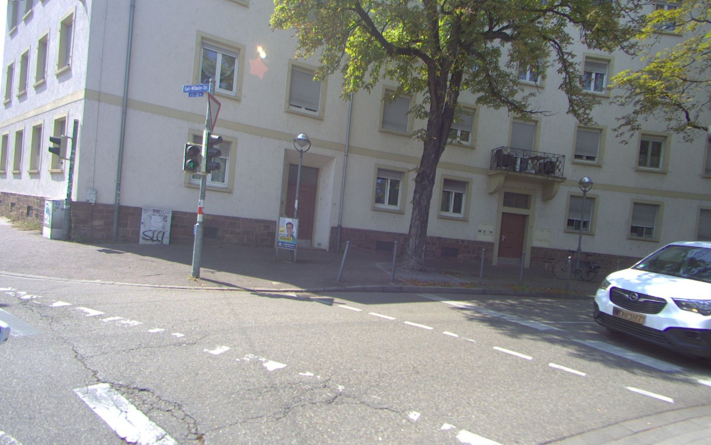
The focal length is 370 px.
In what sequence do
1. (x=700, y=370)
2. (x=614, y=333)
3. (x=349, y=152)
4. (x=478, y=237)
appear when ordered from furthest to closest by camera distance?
1. (x=478, y=237)
2. (x=349, y=152)
3. (x=614, y=333)
4. (x=700, y=370)

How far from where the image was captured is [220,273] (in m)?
8.77

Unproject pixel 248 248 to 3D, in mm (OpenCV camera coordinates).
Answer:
(-3674, 858, 12622)

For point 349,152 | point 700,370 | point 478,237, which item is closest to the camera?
point 700,370

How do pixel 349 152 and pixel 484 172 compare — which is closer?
pixel 349 152

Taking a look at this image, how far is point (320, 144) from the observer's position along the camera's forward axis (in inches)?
546

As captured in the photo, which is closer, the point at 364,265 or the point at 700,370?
the point at 700,370

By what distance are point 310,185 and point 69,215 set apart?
7.59m

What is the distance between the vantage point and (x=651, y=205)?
17038 mm

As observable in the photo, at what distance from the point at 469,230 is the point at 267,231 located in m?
8.60

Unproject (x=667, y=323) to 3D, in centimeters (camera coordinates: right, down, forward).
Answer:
(442, 138, 518)

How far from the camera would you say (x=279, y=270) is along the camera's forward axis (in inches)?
380

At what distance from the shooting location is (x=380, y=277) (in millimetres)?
10171

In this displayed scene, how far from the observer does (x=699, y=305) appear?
5171mm

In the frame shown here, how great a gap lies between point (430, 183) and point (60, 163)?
11713mm

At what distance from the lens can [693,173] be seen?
663 inches

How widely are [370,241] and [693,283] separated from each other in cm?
1029

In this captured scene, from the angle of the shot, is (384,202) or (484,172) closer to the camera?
(384,202)

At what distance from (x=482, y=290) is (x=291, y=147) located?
316 inches

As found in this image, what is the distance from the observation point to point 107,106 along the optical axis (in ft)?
35.0

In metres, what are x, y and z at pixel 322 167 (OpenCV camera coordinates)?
(-1.28, -2.07, 14.47)

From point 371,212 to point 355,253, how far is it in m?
1.74

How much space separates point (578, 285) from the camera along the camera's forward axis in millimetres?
12855
